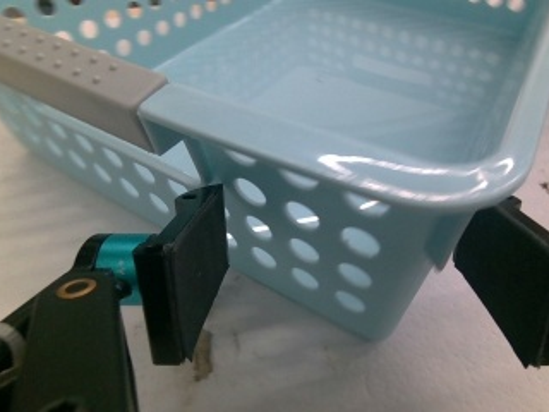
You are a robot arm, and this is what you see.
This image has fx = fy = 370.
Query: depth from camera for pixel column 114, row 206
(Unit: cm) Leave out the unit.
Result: 17.1
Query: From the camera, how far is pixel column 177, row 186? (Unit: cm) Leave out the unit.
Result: 11.6
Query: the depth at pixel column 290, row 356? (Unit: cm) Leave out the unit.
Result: 12.1
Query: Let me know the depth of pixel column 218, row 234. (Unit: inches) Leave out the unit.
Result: 3.5
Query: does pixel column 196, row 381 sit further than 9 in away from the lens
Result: No
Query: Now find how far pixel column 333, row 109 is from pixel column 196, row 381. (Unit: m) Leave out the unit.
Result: 0.160
